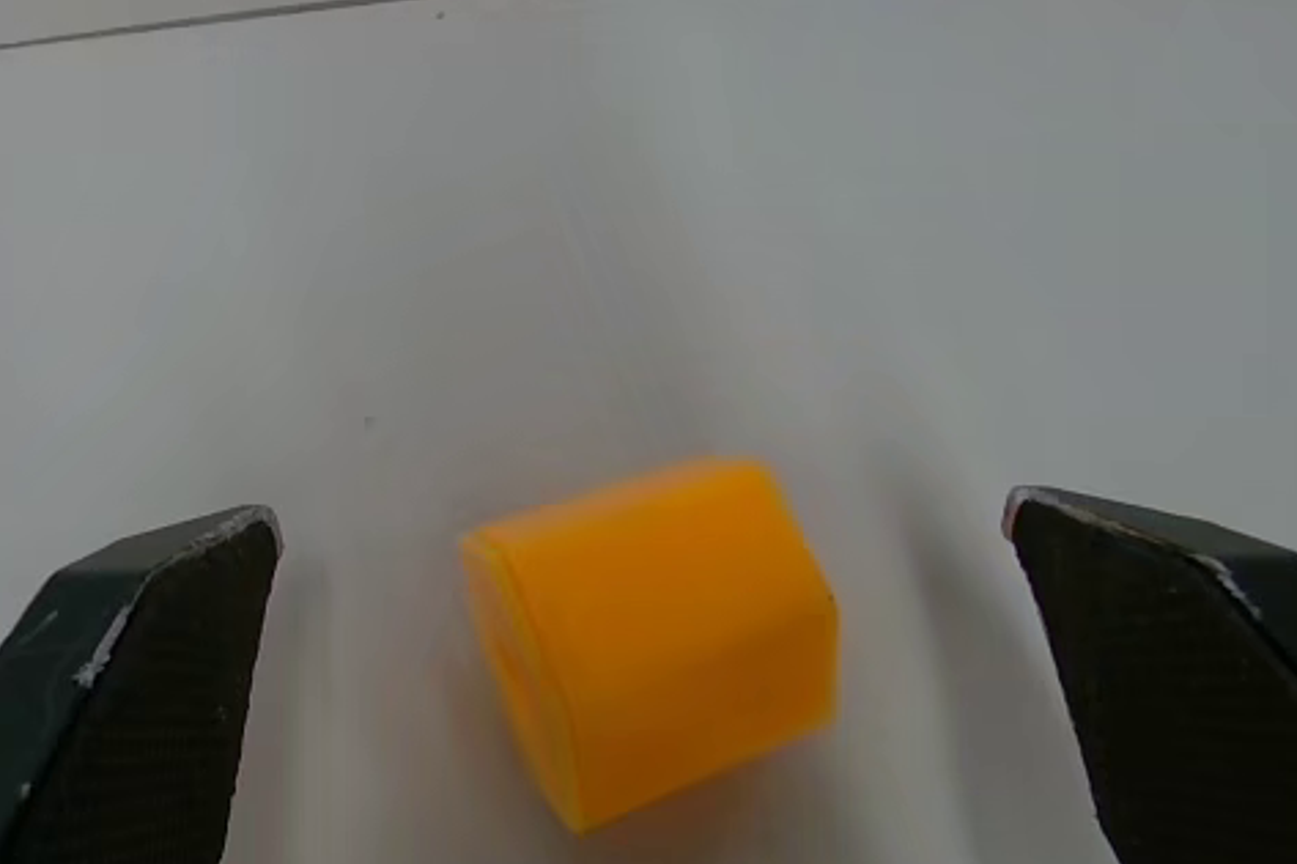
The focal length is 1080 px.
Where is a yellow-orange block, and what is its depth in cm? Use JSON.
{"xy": [651, 634], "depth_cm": 9.6}
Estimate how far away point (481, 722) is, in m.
0.119
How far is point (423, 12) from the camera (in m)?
0.173
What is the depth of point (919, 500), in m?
0.136
